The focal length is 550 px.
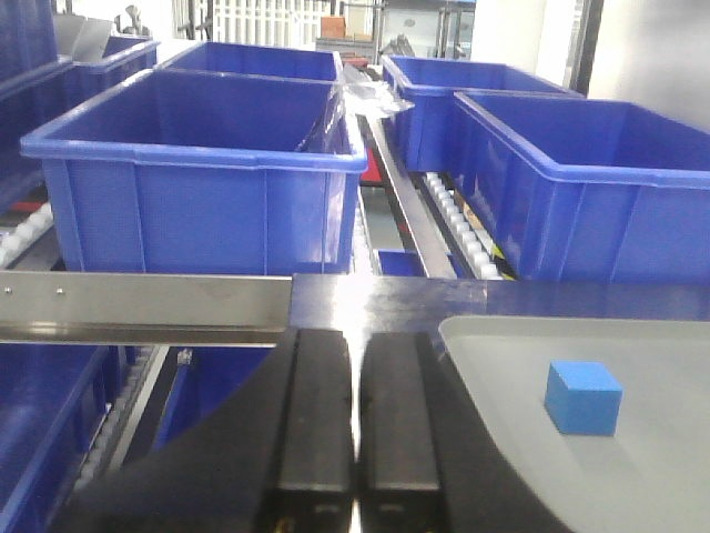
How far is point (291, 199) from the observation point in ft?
1.94

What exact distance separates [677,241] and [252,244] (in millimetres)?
484

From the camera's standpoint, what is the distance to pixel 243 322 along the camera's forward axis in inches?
25.09

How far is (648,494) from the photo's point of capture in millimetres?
321

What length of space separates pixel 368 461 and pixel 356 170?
1.693ft

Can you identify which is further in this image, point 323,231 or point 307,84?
point 307,84

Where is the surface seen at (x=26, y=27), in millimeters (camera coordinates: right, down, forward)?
(-464, -306, 813)

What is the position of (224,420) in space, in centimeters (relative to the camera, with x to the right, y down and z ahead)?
(-1.8, 2.8, 8.3)

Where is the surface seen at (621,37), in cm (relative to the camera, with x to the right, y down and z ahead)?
(59.4, -42.7, 119.2)

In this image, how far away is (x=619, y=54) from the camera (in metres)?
1.20

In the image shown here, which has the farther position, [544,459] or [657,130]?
[657,130]

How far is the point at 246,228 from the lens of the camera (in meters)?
0.60

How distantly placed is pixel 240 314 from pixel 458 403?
559mm

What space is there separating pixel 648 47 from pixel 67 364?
1.32m

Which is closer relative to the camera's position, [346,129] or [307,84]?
[346,129]

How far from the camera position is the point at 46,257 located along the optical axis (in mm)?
625

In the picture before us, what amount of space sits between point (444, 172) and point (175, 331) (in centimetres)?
59.1

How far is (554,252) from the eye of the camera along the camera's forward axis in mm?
637

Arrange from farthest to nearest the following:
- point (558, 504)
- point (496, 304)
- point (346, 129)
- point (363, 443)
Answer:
1. point (346, 129)
2. point (496, 304)
3. point (558, 504)
4. point (363, 443)

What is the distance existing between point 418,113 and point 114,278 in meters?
0.62

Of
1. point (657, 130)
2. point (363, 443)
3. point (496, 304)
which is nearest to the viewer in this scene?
point (363, 443)

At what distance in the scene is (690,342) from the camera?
1.615 feet

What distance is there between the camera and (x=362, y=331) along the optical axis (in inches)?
19.14
